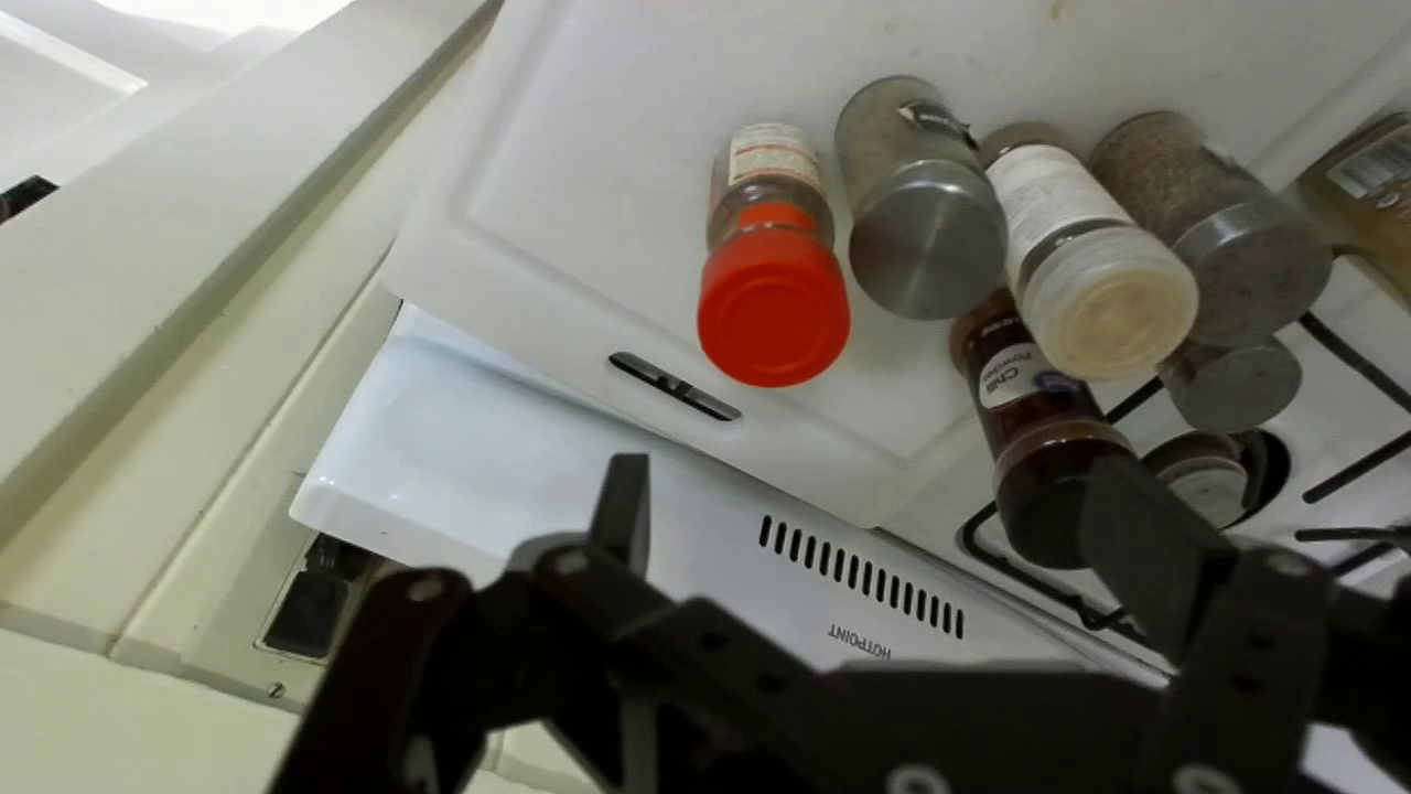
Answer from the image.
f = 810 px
[request] Suppose the red jar gets packed so it sits right over the yellow bottle near (1374, 175). In the photo, does the red jar move right or left?
[reply] Right.
[request] Would the metal-capped bottle near (925, 200) sit on the left once the photo is rotated through 180 degrees?
[reply] Yes.
[request] Measured horizontally, which is nearer the left border of the photo: the yellow bottle near (1374, 175) or the red jar?
[reply] The red jar.
